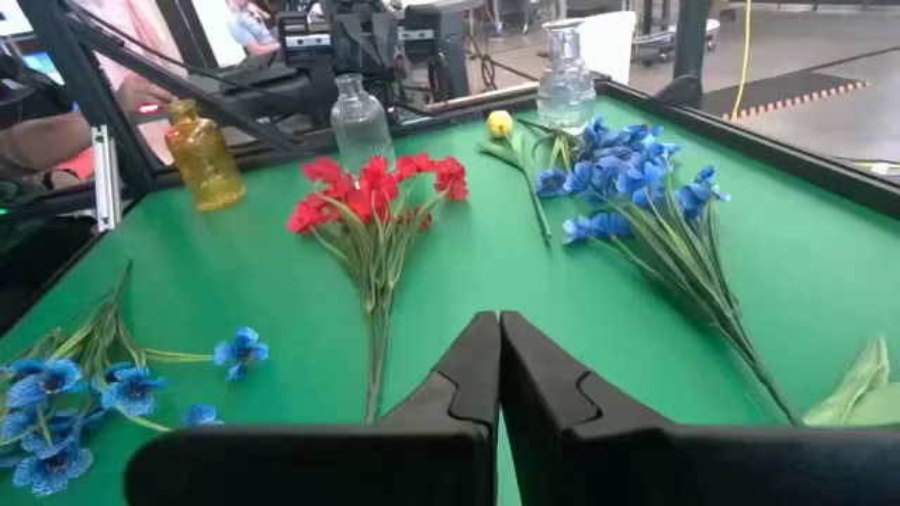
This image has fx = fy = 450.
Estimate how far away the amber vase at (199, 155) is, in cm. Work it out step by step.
True size ≈ 6.3 cm
Edges: (176, 166), (226, 143)
Apparent size = sqrt((226 - 176)^2 + (166 - 143)^2) = 55 px
Depth = focal length * true size / apparent size = 450 * 6.3 / 55 = 51.5 cm
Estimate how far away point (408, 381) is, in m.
0.28
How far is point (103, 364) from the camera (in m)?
0.32
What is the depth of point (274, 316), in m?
0.35
